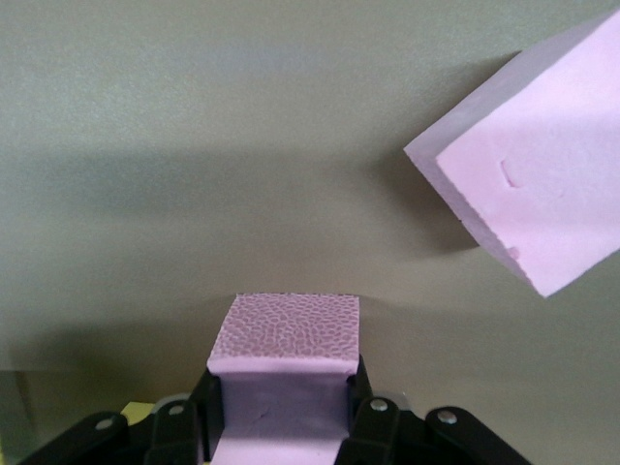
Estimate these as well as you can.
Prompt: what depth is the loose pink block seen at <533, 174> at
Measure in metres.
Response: 0.11 metres from the camera.

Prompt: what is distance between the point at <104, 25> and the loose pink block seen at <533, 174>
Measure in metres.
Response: Looks like 0.18 metres.

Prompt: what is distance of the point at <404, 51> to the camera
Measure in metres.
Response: Its depth is about 0.15 metres.

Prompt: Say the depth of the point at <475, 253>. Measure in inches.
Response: The camera is 7 inches from the point at <475, 253>.

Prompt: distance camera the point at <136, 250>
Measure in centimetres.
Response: Its depth is about 19 centimetres.

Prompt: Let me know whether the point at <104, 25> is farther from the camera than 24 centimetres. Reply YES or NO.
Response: NO

